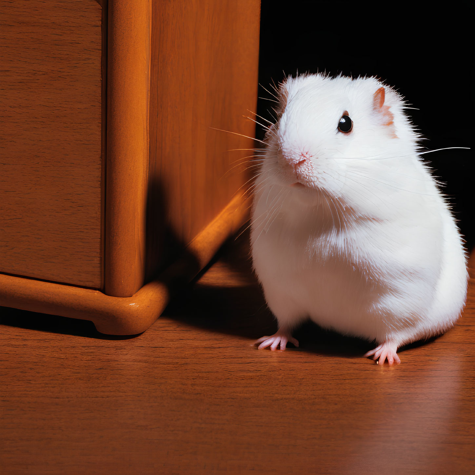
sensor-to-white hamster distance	9.7 inches
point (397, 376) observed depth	10.1 inches
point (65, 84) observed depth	10.0 inches
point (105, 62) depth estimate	9.8 inches
